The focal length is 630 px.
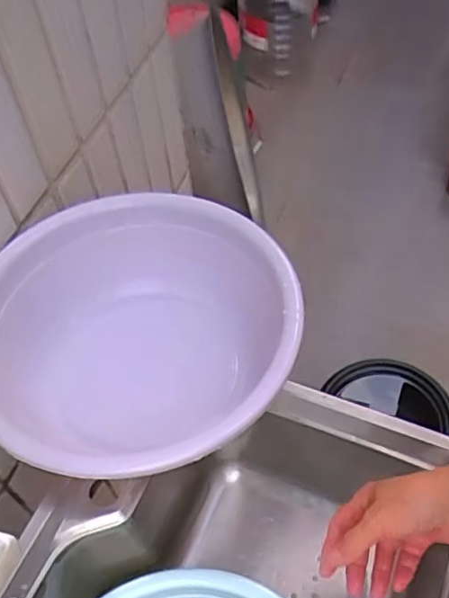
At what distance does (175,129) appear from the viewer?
1080mm

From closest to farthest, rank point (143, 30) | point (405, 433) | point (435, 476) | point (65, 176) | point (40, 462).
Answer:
point (435, 476), point (40, 462), point (405, 433), point (65, 176), point (143, 30)

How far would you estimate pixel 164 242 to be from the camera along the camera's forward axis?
0.73 metres

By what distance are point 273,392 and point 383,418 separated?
168 mm

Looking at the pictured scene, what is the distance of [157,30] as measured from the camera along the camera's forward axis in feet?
3.11

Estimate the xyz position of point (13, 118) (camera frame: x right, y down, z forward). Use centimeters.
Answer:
(-21.1, -17.9, 67.9)

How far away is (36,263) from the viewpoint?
68.3 centimetres

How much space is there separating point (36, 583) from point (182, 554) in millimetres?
253

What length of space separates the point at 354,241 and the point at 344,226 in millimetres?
77

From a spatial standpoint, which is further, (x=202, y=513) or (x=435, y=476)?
(x=202, y=513)

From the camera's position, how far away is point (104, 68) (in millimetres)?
830

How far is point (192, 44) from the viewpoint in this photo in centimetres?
133.5

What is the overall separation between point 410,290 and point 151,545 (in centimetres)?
121.2

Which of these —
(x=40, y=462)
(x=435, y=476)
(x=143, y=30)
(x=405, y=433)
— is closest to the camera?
(x=435, y=476)

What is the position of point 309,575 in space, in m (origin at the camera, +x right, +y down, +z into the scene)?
(0.106, 0.349, 0.753)

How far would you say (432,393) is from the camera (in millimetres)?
1348

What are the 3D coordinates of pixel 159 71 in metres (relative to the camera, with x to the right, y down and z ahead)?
(-0.093, -0.334, 0.991)

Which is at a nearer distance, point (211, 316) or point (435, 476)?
point (435, 476)

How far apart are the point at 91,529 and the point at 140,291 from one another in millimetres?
263

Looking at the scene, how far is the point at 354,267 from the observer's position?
1746 mm

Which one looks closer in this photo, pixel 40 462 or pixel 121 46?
pixel 40 462

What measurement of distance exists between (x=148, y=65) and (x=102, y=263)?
0.37m

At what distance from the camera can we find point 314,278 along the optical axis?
1.74 metres
